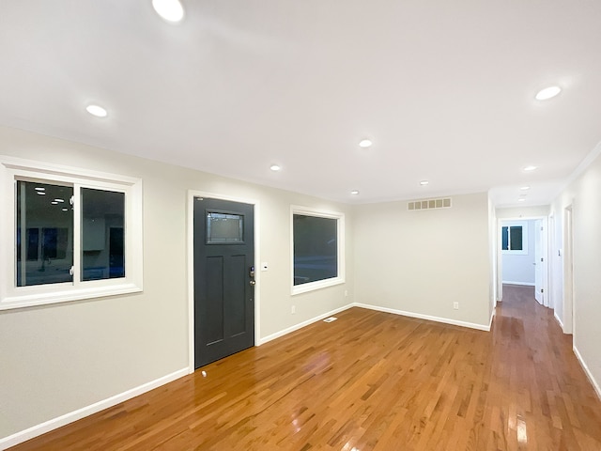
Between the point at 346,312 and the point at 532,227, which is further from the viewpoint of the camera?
the point at 532,227

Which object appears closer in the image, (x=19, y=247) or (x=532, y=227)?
(x=19, y=247)

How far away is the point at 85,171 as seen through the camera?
234cm

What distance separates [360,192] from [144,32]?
409 centimetres

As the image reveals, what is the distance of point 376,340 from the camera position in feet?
13.1

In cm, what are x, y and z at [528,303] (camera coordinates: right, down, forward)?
(554, 189, 633)

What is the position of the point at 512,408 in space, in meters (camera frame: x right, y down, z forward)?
(1.93, 1.66, 2.37)

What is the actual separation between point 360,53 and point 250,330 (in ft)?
11.6

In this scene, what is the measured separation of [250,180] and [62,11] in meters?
2.78

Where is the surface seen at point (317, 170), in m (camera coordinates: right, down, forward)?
(0.22, -0.71, 3.34)

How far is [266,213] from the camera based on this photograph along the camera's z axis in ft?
13.3

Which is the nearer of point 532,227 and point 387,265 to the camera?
point 387,265

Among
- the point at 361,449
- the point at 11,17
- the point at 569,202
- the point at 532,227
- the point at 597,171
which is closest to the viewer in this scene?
the point at 11,17

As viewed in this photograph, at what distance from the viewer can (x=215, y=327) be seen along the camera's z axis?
3.31 meters

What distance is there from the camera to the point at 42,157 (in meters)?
2.12

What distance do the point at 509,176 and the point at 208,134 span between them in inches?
153

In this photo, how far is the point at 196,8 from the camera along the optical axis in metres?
1.00

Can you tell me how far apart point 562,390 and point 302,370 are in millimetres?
2664

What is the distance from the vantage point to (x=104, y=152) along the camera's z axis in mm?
2453

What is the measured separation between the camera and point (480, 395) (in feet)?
8.46

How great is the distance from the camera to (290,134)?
2.21 metres

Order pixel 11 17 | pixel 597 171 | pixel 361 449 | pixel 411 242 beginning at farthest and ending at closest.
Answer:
pixel 411 242 → pixel 597 171 → pixel 361 449 → pixel 11 17

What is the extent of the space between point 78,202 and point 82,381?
5.14 feet
